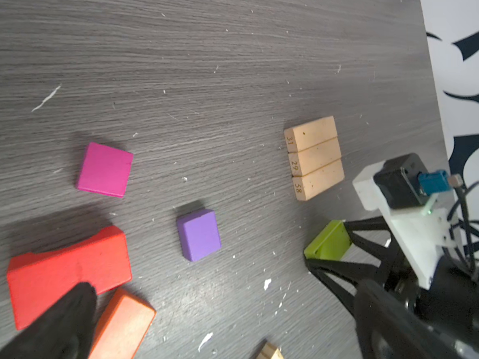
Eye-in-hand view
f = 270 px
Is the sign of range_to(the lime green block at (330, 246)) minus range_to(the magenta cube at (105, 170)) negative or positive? positive
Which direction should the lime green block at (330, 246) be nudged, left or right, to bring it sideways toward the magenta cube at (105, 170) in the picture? left
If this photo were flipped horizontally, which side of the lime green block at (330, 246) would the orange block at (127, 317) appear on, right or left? right
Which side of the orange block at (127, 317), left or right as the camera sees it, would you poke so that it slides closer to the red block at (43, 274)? right
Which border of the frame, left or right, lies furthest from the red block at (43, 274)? right
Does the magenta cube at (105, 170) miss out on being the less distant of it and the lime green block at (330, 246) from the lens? no
